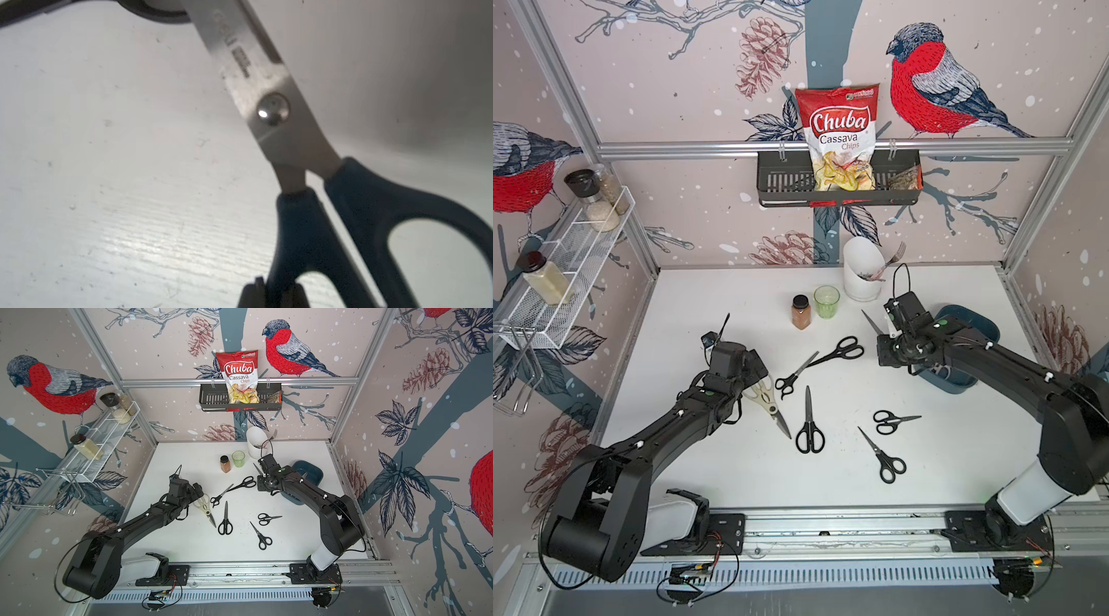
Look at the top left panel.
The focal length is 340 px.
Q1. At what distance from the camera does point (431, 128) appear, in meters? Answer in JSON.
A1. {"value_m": 0.152}

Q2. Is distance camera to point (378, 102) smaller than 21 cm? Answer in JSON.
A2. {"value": true}

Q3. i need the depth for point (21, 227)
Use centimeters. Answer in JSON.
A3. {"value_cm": 20.4}

